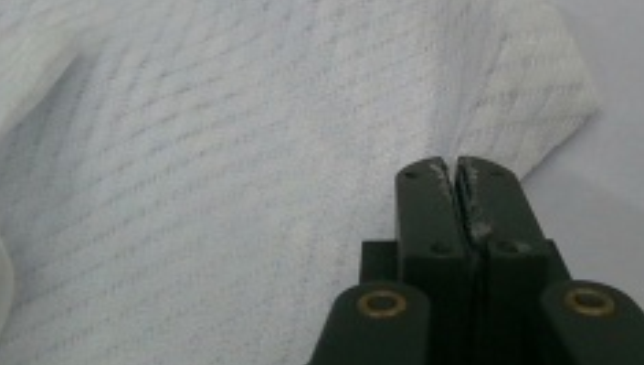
Query: What is the depth value of point [15, 297]? I need it in inches.
Result: It's roughly 4.8 inches from the lens.
Query: Depth-wise, the cloth near [179, 69] or point [237, 336]: which comes first? Not visible? Then just say N/A.
Result: Point [237, 336] is closer to the camera.
